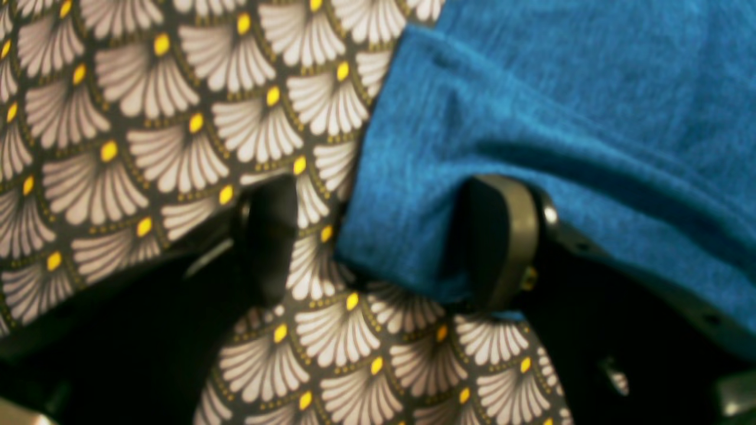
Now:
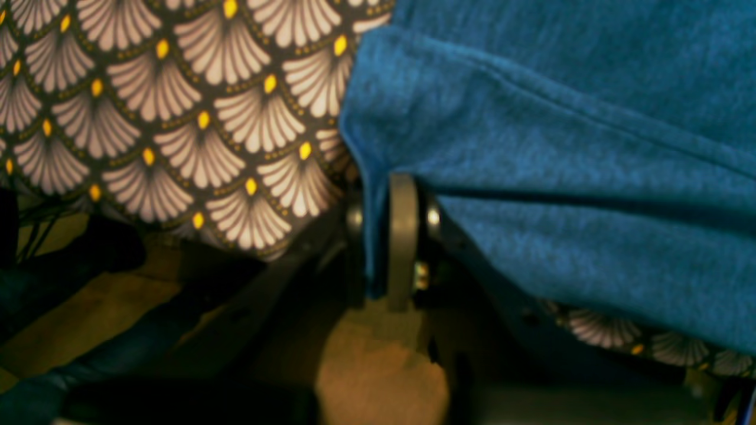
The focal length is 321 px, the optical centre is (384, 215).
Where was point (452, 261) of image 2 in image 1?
on the gripper
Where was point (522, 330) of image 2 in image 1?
on the gripper
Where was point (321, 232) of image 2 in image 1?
on the gripper
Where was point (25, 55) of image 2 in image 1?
out of view
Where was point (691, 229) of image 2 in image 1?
out of view
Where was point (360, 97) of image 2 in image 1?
moved
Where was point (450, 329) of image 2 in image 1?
on the gripper
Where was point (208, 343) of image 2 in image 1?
on the gripper
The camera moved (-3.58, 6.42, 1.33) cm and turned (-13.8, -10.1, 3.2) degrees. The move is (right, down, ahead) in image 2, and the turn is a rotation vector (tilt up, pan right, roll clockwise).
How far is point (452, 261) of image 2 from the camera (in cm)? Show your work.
In image 1: it moves with the camera, so can't triangulate
Depth ~ 8.1 cm
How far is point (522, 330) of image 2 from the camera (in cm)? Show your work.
In image 1: it moves with the camera, so can't triangulate
Depth ~ 6.0 cm
